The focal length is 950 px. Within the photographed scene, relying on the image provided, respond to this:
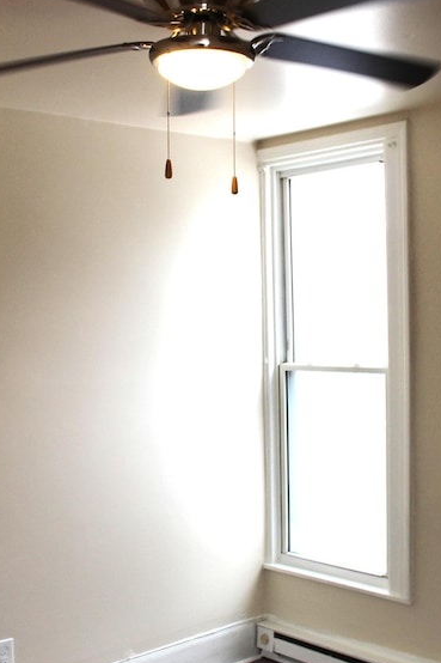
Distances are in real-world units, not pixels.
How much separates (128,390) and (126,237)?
0.66 m

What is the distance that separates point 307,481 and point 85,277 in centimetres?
150

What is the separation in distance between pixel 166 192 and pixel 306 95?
92cm

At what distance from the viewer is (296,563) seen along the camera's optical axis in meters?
4.57

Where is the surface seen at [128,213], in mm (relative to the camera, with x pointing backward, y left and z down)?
(-4106, 397, -508)

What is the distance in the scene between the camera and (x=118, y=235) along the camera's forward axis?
4.07 m

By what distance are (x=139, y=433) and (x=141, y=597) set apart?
719 millimetres

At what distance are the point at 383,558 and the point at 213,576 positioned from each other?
2.64 ft

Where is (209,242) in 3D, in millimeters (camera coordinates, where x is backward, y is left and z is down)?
(-4439, 50, -416)

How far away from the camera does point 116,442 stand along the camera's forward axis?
4.07 meters

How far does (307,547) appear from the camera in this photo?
4.59 m

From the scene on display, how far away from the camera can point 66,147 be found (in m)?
3.87

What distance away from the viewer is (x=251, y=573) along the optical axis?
15.1 ft

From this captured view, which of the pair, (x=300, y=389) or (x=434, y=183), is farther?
(x=300, y=389)

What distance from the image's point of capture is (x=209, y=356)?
444 centimetres

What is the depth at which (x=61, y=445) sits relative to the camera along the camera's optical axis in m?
3.87

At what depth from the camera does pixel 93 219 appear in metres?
3.98

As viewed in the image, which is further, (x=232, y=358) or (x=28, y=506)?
(x=232, y=358)

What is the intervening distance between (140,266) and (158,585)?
1.42 metres

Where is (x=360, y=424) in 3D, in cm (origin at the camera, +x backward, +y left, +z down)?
(-429, -64, 42)
